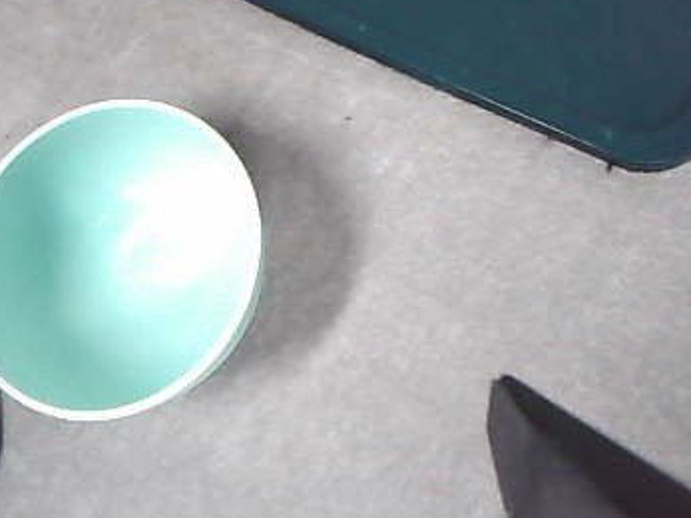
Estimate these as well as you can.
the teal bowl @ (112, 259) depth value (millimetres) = 380
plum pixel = not found
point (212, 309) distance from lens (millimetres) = 367
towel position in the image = can't see any towel
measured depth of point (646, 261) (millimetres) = 341
